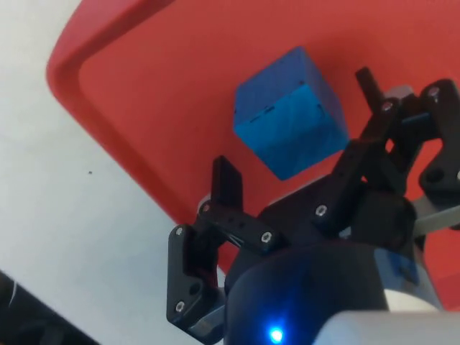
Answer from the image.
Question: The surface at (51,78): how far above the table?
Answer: 1.8 centimetres

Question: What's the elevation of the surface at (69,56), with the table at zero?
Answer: 1.6 centimetres

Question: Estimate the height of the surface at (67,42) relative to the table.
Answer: 1.8 centimetres

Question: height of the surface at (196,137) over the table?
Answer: 0.0 centimetres

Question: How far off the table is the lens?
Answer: 26.0 centimetres

